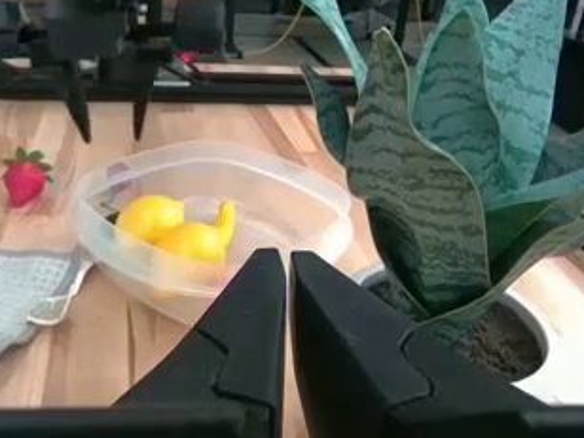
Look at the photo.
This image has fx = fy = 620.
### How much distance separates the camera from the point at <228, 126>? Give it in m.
0.683 meters

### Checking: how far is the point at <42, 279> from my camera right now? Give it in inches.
15.1 inches

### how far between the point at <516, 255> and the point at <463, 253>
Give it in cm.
2.3 centimeters

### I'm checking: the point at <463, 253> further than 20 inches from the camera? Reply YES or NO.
NO

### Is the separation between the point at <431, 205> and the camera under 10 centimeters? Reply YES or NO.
NO

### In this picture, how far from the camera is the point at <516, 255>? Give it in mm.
243 millimeters

